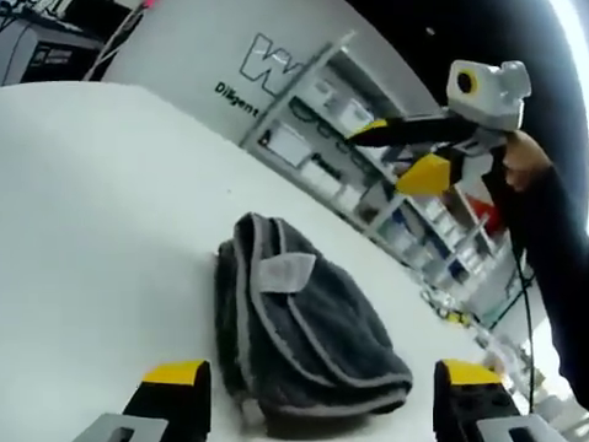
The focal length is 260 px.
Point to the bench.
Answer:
[31,263]

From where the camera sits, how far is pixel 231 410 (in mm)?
124

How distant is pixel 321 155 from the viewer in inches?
112.75

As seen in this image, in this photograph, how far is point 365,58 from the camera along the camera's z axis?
2.44 meters

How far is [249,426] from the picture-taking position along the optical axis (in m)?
0.12

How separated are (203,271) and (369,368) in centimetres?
16.9

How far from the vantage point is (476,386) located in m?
0.07

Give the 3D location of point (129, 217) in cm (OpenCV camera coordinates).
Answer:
(-15.9, -0.7, 21.6)

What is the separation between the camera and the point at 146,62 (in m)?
1.88

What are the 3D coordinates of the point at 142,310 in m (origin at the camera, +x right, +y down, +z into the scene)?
(-0.104, 0.056, 0.147)

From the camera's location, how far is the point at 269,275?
0.597ft

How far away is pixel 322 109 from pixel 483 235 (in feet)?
10.12

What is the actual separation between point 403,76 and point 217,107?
2145 millimetres

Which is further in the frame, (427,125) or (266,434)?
(427,125)

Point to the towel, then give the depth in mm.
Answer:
(296, 337), 158 mm

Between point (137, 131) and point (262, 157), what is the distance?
2248mm

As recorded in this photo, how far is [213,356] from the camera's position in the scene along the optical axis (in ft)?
0.51

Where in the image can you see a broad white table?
[31,238]

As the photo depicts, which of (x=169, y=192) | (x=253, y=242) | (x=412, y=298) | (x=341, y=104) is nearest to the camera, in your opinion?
(x=253, y=242)

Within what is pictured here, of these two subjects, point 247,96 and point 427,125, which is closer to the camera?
point 427,125
